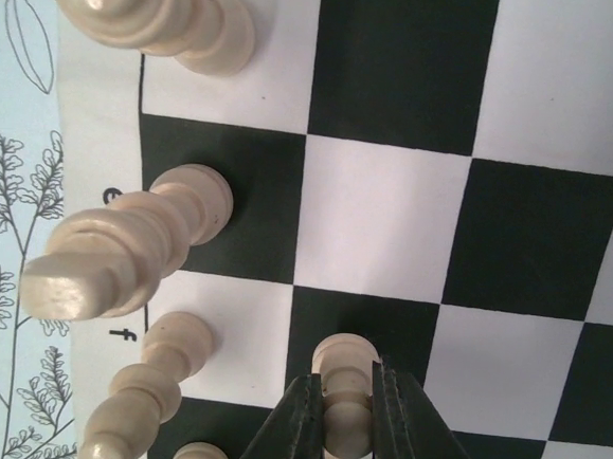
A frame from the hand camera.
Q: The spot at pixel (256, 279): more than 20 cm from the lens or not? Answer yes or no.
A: No.
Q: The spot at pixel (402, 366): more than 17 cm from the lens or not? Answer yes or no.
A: No.
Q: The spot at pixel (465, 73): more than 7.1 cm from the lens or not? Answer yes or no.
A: Yes.
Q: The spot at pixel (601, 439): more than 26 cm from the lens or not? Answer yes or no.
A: No.
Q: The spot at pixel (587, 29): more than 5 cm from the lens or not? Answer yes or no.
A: Yes.
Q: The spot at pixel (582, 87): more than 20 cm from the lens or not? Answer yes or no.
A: No.
